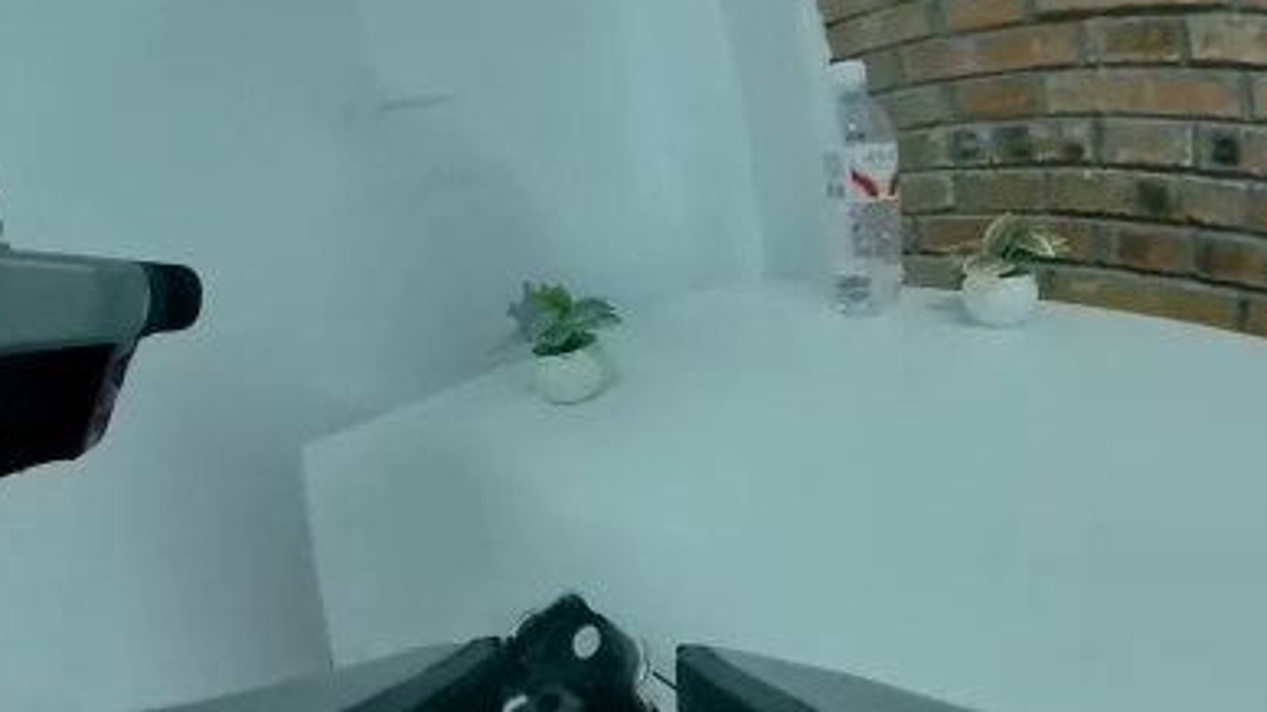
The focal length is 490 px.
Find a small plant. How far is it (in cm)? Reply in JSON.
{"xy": [560, 321], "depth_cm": 35.4}
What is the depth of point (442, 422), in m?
0.41
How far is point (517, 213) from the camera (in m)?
0.58
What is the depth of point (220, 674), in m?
0.50
